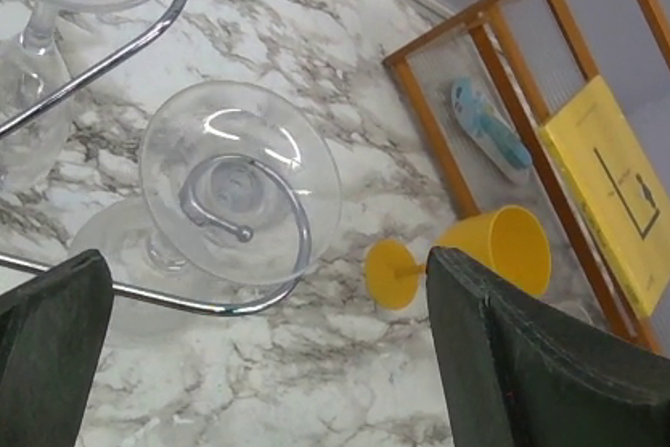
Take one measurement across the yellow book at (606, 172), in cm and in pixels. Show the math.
Physical size: about 21.3 cm
Endpoints: (569, 101), (666, 283)
Size in the image = sqrt((666 - 569)^2 + (283 - 101)^2) = 206 px
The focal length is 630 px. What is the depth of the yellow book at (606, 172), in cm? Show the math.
Distance = focal length * physical size / size in the image = 630 * 21.3 / 206 = 65.1 cm
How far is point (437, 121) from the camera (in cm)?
76.4
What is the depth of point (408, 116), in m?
0.743
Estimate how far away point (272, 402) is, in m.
0.558
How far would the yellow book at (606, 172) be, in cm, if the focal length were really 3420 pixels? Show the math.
Distance = focal length * physical size / size in the image = 3420 * 21.3 / 206 = 353.6 cm
